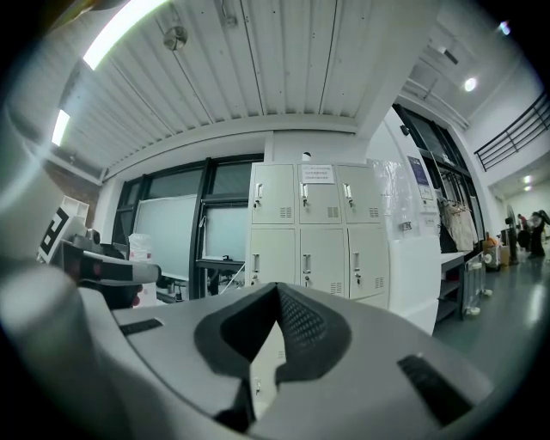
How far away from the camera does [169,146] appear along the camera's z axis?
1.538 m

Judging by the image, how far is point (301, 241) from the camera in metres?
0.736

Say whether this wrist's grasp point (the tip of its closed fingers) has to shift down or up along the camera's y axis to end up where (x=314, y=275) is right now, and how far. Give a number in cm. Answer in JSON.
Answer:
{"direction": "down", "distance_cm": 25.7}

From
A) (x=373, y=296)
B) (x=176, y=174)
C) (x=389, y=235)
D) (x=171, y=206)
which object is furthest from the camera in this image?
(x=176, y=174)

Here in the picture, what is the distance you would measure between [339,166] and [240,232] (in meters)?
1.280

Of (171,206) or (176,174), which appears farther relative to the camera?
(176,174)

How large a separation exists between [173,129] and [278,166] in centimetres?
198.5

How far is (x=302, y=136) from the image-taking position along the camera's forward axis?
145.8 centimetres

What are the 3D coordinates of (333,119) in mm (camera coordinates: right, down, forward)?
(710, -1298, 1352)

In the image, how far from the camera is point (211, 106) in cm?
122.6

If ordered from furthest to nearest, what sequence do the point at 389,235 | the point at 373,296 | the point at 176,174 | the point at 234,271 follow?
the point at 176,174, the point at 234,271, the point at 389,235, the point at 373,296

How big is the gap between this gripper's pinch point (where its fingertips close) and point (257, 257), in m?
0.660

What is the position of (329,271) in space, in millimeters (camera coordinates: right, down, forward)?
(294, 293, 683)

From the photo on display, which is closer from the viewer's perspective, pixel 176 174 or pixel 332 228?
pixel 332 228

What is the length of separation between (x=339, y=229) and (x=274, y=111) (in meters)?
1.650

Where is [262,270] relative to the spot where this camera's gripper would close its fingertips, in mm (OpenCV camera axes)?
(-81, 233, 611)

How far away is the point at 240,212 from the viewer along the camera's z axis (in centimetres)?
162.5

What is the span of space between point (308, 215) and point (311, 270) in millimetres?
321

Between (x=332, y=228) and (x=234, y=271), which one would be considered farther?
(x=234, y=271)

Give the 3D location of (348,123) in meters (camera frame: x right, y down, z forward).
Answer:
(0.919, -1.268, 1.334)

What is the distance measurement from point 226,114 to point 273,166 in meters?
1.317

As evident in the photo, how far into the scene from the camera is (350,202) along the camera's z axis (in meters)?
0.766

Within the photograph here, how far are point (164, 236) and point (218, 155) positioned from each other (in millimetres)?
1536

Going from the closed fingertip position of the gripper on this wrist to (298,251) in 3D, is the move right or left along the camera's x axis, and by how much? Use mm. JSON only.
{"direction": "right", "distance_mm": 126}

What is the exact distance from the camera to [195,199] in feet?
5.694

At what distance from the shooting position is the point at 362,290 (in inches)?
25.13

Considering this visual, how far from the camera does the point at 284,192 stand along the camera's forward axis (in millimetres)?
813
